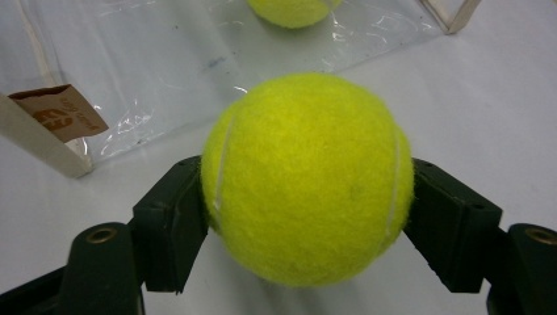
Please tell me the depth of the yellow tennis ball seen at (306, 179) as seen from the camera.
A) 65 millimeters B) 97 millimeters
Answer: A)
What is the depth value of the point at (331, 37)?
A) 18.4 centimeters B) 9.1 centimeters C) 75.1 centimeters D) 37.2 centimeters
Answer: A)
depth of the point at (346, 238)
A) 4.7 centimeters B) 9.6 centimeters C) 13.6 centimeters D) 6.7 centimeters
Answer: D)
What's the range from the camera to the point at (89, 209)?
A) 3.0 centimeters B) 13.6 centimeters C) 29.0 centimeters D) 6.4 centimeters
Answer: B)
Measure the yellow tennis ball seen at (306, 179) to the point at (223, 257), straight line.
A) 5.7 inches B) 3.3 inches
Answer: B)
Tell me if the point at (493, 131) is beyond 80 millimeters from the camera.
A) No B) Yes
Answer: B)
